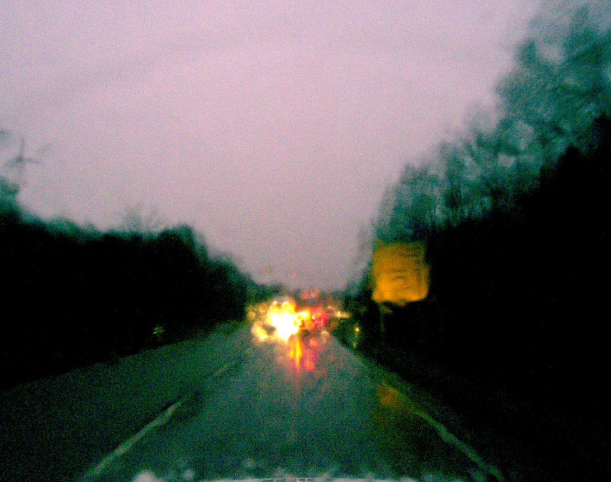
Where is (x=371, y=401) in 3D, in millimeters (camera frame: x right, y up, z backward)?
(2940, -6877, -18978)

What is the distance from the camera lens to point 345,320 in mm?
19614

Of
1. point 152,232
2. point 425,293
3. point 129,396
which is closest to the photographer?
point 129,396

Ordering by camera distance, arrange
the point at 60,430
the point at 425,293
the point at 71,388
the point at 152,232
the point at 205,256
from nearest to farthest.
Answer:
the point at 60,430, the point at 71,388, the point at 425,293, the point at 152,232, the point at 205,256

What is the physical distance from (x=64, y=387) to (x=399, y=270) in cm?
1437

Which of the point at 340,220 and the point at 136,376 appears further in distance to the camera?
the point at 340,220

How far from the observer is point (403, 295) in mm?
19620

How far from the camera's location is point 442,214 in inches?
776

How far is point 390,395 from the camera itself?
19043 millimetres

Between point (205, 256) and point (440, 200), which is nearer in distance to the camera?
point (440, 200)

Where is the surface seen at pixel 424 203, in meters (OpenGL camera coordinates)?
(5.10, 1.50, -19.97)

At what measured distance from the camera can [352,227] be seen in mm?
20055

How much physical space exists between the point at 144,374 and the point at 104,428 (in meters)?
5.15

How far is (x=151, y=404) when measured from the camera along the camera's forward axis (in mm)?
7053

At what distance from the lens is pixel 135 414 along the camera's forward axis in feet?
20.7

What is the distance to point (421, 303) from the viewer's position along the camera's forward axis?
19.6 meters

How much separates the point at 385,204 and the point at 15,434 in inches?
657

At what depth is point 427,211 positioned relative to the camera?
19978mm

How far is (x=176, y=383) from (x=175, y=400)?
2.04m

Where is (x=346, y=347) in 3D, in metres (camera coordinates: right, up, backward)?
(1.83, -4.66, -19.57)

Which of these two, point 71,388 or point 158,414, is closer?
point 158,414

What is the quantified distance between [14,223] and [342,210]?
13392 mm

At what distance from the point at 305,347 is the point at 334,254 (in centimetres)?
1032
